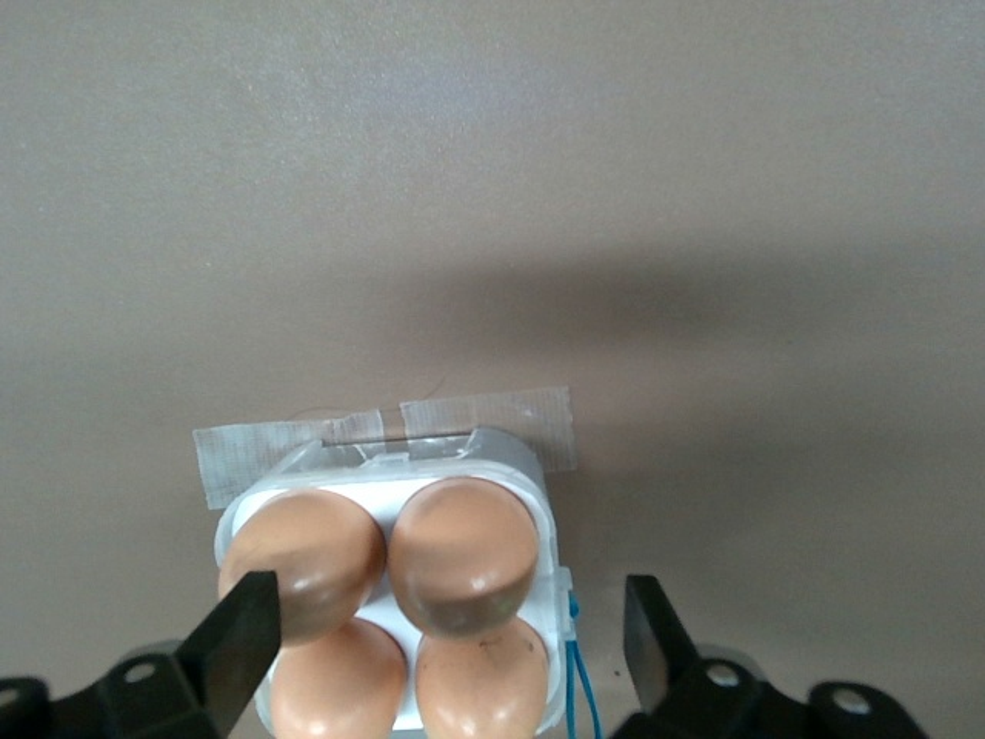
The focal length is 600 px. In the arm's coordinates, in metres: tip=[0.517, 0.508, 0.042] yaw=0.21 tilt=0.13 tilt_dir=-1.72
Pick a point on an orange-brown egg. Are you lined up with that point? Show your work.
Orange-brown egg: at (467, 555)
Going straight down, the gripper lands at: (457, 588)
Gap right in the image ≈ 0.003 m
Gap up in the image ≈ 0.014 m
Image right, in the arm's axes = (cos(yaw), sin(yaw)) = (cos(0.21), sin(0.21)) = (0.978, 0.208)
Image up, in the arm's axes = (-sin(yaw), cos(yaw)) = (-0.208, 0.978)
Move = gap right · image right + gap up · image up = 0.003 · (0.978, 0.208) + 0.014 · (-0.208, 0.978) = (0.000, 0.014) m
Target = tip + move = (0.517, 0.508) + (0.000, 0.014) = (0.517, 0.522) m
Length of the move = √(0.000² + 0.014²) = 0.014 m
Lined up (within 0.02 m)? 0.014 < 0.02, so yes
